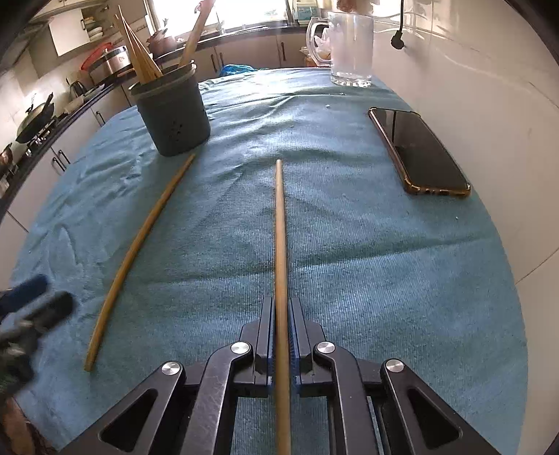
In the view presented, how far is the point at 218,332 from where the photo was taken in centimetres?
12.1

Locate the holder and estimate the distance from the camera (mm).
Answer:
[172,110], 197 mm

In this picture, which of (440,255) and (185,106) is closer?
(440,255)

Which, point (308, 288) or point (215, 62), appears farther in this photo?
point (215, 62)

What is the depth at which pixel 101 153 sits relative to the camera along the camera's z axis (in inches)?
12.17

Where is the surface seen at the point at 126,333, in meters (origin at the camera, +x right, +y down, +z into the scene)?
(-0.112, 0.075, 0.121)

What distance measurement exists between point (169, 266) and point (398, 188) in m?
0.201

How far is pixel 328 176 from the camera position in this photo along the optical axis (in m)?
0.191

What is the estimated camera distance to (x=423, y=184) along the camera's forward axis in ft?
0.553

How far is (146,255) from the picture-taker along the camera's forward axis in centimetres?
16.0

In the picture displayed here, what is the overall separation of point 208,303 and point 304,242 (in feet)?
0.250

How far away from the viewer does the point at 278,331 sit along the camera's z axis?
0.102 metres

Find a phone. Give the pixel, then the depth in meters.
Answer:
(420,150), 0.196 meters

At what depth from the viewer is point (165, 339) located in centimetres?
11.9

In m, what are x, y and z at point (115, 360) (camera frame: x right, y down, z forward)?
(-0.121, 0.094, 0.108)

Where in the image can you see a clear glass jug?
(350,48)

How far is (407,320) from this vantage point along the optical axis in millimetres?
111

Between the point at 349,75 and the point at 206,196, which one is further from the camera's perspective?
the point at 349,75

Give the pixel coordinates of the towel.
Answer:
(354, 249)

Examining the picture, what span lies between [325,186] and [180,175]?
0.144 meters

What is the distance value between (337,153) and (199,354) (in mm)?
207
